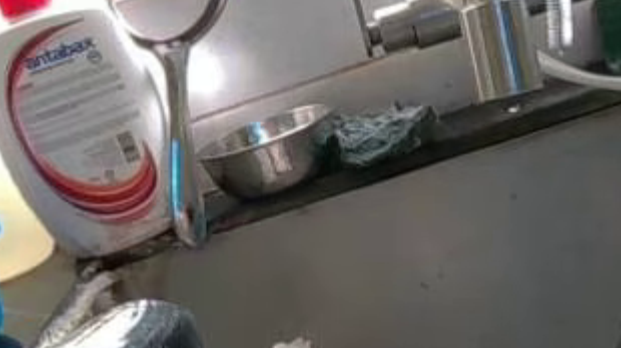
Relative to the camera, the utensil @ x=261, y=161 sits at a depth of 18 inches.
